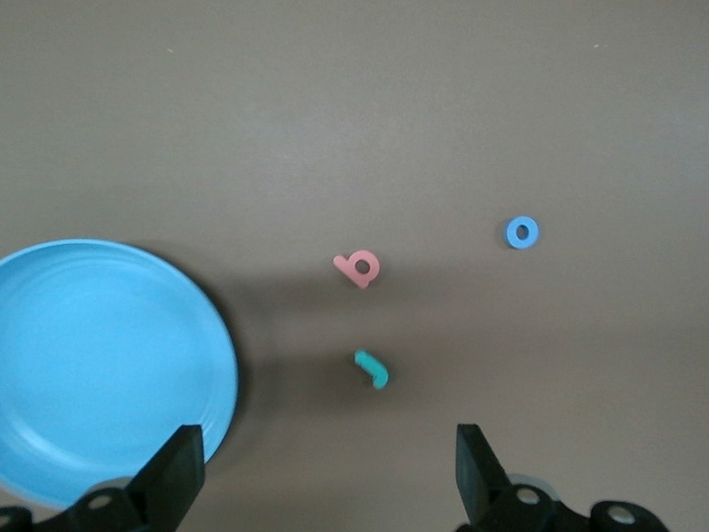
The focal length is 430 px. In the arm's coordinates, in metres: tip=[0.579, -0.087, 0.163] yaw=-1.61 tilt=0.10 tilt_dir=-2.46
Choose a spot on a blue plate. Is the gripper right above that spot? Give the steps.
Blue plate: at (116, 349)
Spot straight below the gripper: (330, 316)
Error right in the image ≈ -0.158 m
Error up in the image ≈ -0.018 m
Image right, in the arm's axes = (cos(yaw), sin(yaw)) = (cos(-1.61), sin(-1.61)) = (-0.039, -0.999)
Image up, in the arm's axes = (-sin(yaw), cos(yaw)) = (0.999, -0.039)
Move = error right × image right + error up × image up = -0.158 × (-0.039, -0.999) + (-0.018) × (0.999, -0.039) = (-0.012, 0.159) m
Target = tip + move = (0.579, -0.087) + (-0.012, 0.159) = (0.567, 0.072) m
Distance to move = √((-0.012)² + 0.159²) = 0.159 m
Lined up (within 0.02 m)? 0.159 ≥ 0.02, so no
